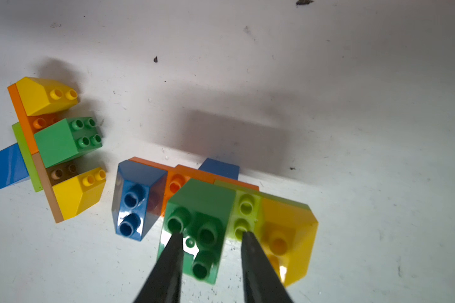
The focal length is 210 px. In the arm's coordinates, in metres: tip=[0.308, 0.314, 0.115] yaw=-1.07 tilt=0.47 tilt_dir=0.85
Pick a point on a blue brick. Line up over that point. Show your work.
Blue brick: pixel (136, 196)
Spot straight below the gripper: (211, 242)
Error right in the picture ~ -0.045 m
Error up in the picture ~ 0.011 m
Picture right, in the arm's axes = (cos(yaw), sin(yaw)) = (cos(-1.07), sin(-1.07)) = (0.480, -0.877)
Picture up, in the arm's axes = (-sin(yaw), cos(yaw)) = (0.877, 0.480)
Move = error right * picture right + error up * picture up = -0.045 * (0.480, -0.877) + 0.011 * (0.877, 0.480) = (-0.012, 0.045) m
New position = tip + move = (0.308, 0.314) + (-0.012, 0.045) = (0.296, 0.359) m
Length of the move = sqrt((-0.012)**2 + 0.045**2) = 0.047 m
Lined up already (within 0.02 m)? 0.047 >= 0.02, so no
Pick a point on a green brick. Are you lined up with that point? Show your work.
Green brick: pixel (201, 212)
Spot straight below the gripper: (211, 242)
Error right in the picture ~ -0.005 m
Error up in the picture ~ 0.012 m
Picture right, in the arm's axes = (cos(yaw), sin(yaw)) = (cos(-1.07), sin(-1.07)) = (0.480, -0.877)
Picture up, in the arm's axes = (-sin(yaw), cos(yaw)) = (0.877, 0.480)
Move = error right * picture right + error up * picture up = -0.005 * (0.480, -0.877) + 0.012 * (0.877, 0.480) = (0.008, 0.010) m
New position = tip + move = (0.308, 0.314) + (0.008, 0.010) = (0.316, 0.324) m
Length of the move = sqrt(0.008**2 + 0.010**2) = 0.013 m
Lined up (within 0.02 m)? 0.013 < 0.02, so yes
